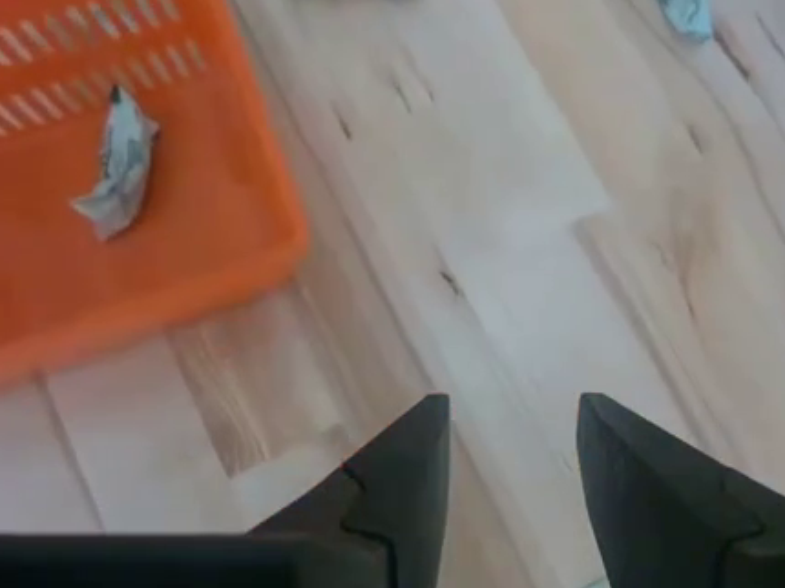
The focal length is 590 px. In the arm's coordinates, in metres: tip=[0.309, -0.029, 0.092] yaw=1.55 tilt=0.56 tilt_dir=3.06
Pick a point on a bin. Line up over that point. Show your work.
Bin: at (35, 183)
Spot straight below the gripper: (473, 425)
Offset right in the picture ≈ -0.165 m
Offset up in the picture ≈ 0.088 m
Picture right, in the arm's axes = (cos(yaw), sin(yaw)) = (cos(1.55), sin(1.55)) = (0.021, 1.000)
Picture up, in the arm's axes = (-sin(yaw), cos(yaw)) = (-1.000, 0.021)
Move = offset right × picture right + offset up × picture up = -0.165 × (0.021, 1.000) + 0.088 × (-1.000, 0.021) = (-0.091, -0.163) m
Goal = tip + move = (0.309, -0.029) + (-0.091, -0.163) = (0.218, -0.192) m
Distance to move = √((-0.091)² + (-0.163)²) = 0.187 m
Already lined up (within 0.02 m)? 0.187 ≥ 0.02, so no
